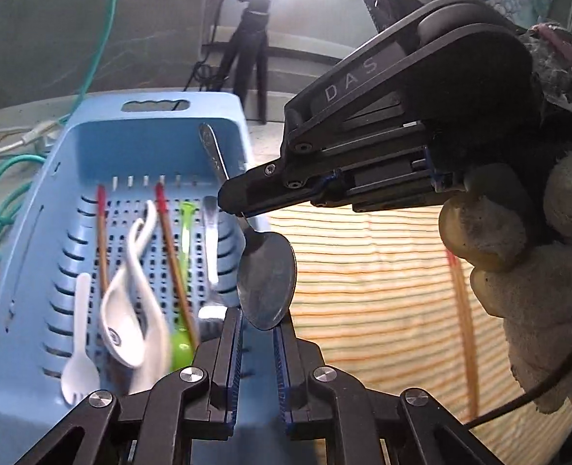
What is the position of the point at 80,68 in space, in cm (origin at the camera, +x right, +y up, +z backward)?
(-28.1, 23.6, -30.0)

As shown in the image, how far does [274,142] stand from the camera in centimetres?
41.0

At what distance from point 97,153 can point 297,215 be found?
0.207 metres

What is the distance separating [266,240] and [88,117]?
0.765ft

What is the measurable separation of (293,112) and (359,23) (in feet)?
1.468

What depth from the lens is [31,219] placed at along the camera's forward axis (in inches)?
6.01

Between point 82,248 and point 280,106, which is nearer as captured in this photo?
point 82,248

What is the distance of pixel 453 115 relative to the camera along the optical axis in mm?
79

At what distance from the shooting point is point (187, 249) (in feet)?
0.815

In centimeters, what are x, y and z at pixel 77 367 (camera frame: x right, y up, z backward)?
(-14.5, -9.5, -15.7)

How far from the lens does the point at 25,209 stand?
0.488ft

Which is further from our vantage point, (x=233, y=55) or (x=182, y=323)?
(x=233, y=55)

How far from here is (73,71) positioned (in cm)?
29.8

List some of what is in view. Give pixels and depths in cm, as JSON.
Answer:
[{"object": "white soup spoon", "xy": [127, 305], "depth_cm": 19.2}, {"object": "blue basket", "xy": [20, 266], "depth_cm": 13.5}, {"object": "striped cloth", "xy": [384, 305], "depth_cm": 22.9}, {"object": "metal spoon", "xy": [266, 279], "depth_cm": 13.1}]

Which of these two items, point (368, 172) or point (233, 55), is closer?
point (368, 172)

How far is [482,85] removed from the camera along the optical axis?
0.207 ft

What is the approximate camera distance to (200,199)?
29.0 cm

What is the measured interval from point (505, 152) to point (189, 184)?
0.932 ft
